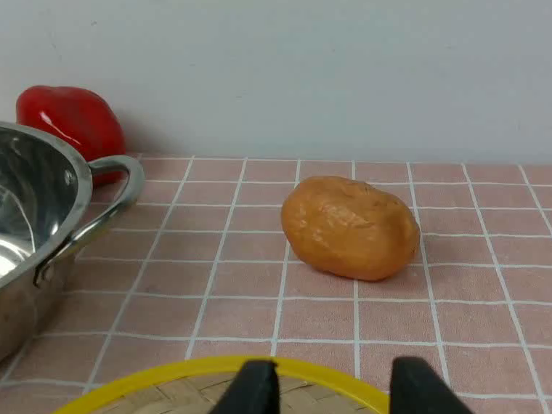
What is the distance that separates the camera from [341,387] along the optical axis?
323mm

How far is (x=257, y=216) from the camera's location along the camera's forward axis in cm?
49.8

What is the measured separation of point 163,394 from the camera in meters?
0.317

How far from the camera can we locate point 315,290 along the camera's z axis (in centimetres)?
41.4

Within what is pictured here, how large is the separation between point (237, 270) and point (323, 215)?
7.4 centimetres

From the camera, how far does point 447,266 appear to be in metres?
0.434

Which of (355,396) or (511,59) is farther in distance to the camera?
(511,59)

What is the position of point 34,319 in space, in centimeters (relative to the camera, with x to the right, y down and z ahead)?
(-13.2, 6.2, 36.8)

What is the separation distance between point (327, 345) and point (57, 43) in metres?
0.353

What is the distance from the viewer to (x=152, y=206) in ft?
1.689

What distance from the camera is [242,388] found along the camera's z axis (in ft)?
0.330

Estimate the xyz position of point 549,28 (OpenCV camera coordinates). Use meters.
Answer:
(0.209, -0.137, 0.502)

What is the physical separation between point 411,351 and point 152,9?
33.9 cm

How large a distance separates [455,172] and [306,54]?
15.9 centimetres

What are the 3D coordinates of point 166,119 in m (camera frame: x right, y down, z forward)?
(-0.095, -0.076, 0.585)

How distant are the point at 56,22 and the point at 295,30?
7.60 inches

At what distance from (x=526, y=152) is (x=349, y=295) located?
0.819 ft

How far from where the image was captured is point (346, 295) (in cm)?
40.8

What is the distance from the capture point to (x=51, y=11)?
0.544m

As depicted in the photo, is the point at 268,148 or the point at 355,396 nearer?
the point at 355,396
